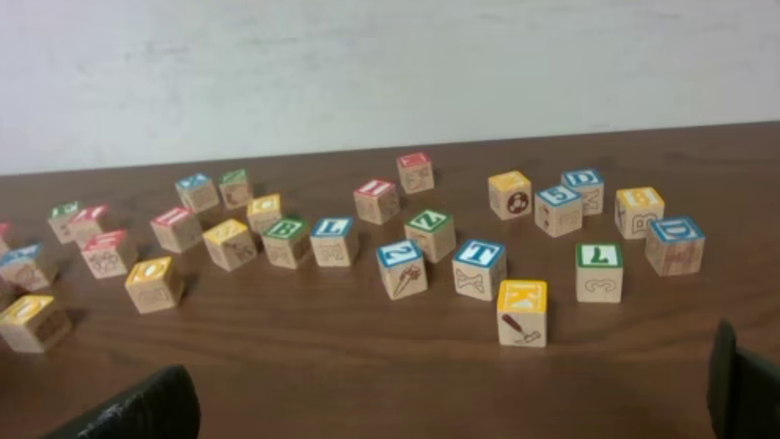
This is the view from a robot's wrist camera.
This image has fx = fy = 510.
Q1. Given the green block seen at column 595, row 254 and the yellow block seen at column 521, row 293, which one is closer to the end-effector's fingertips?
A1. the yellow block

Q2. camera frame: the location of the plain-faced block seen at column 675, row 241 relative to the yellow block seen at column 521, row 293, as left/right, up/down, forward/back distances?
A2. right: 4.4 in, up: 1.2 in and forward: 1.1 in

